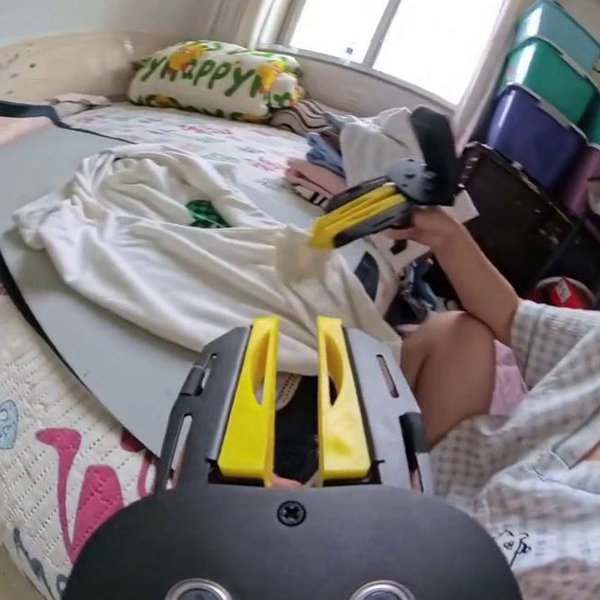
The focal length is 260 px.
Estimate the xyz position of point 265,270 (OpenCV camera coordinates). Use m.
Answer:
(-0.040, -0.034, 0.296)

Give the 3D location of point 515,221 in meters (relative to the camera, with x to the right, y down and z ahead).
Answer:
(0.877, -0.330, 0.799)

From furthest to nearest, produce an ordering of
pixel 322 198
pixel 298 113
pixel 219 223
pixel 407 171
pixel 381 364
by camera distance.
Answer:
1. pixel 298 113
2. pixel 322 198
3. pixel 219 223
4. pixel 407 171
5. pixel 381 364

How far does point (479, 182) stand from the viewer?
80.1cm

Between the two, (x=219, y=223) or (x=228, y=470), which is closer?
(x=228, y=470)

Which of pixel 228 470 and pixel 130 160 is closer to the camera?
pixel 228 470

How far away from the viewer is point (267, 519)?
4.1 centimetres

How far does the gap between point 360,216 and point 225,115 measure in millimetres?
1339

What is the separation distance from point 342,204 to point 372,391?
23.5 centimetres

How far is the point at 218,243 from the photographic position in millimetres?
297

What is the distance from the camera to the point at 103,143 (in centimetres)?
50.7

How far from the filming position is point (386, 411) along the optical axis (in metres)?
0.073

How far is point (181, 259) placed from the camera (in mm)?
270

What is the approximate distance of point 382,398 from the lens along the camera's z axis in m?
0.078

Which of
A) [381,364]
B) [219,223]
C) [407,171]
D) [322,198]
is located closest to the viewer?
[381,364]

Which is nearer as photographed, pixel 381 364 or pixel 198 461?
pixel 198 461

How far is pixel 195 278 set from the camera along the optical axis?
262 millimetres

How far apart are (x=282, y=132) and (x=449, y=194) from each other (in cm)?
120.5

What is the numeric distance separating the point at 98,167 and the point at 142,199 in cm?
20.1

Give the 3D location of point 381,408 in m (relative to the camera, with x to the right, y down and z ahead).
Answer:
(0.026, 0.034, 0.074)

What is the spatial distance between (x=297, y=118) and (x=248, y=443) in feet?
4.989

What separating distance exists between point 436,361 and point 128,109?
1717 mm

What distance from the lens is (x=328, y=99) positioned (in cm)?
132.4
